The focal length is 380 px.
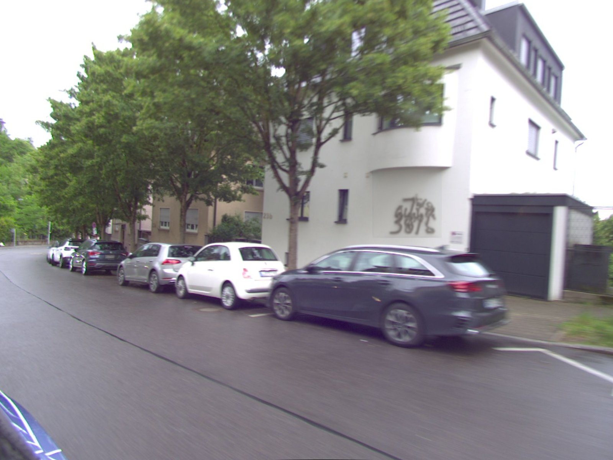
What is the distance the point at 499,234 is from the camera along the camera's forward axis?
10.5 meters

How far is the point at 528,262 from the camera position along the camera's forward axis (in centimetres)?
991

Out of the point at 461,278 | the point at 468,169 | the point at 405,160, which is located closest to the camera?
the point at 461,278

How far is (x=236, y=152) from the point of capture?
53.4 feet

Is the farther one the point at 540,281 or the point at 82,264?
the point at 82,264

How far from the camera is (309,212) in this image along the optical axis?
15.5m

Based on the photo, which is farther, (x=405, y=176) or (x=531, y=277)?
(x=405, y=176)

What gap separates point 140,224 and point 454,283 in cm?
3442

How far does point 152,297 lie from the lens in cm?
1076

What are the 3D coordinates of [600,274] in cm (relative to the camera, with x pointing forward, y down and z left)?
(895, 105, -714)

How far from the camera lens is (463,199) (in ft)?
35.7

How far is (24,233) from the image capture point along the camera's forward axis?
249 feet

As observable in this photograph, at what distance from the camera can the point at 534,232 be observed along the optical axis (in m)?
9.92

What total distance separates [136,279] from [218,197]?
7.21 metres

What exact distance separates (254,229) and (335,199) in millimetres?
8504

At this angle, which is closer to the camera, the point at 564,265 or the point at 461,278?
the point at 461,278

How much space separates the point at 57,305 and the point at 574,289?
12.1 meters

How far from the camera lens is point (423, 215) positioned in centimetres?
1216

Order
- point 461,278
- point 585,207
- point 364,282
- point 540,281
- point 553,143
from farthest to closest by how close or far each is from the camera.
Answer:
1. point 553,143
2. point 540,281
3. point 585,207
4. point 364,282
5. point 461,278

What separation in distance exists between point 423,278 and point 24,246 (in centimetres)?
8656

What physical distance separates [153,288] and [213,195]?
7.95 metres

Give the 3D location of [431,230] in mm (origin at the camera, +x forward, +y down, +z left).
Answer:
(11592, 11, -3866)

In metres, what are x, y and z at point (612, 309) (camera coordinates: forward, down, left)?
(8.30, 1.74, -6.90)
